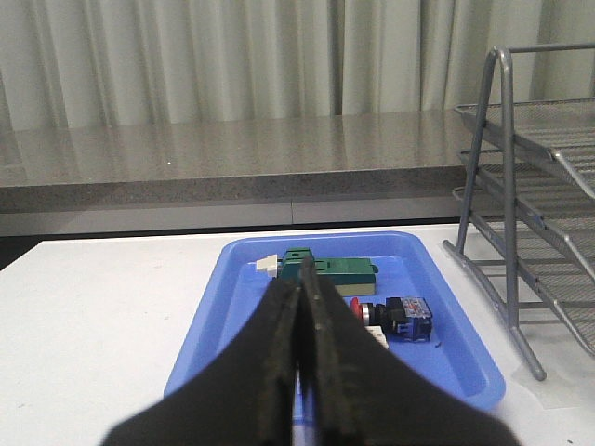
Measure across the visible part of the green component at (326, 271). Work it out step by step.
Physical span ≈ 10.8 cm
Endpoints: (281, 264), (375, 279)
Span in pixels = √((375 − 281)² + (279 − 264)²) = 95 px
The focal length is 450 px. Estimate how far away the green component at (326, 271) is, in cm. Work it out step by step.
Distance from the camera = focal length × physical span ÷ span in pixels = 450 × 10.8 ÷ 95 = 51.2 cm
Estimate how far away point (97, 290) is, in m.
0.585
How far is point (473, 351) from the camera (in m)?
0.381
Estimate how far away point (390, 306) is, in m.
0.450
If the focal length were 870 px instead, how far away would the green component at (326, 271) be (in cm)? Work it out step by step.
Distance from the camera = focal length × physical span ÷ span in pixels = 870 × 10.8 ÷ 95 = 98.9 cm
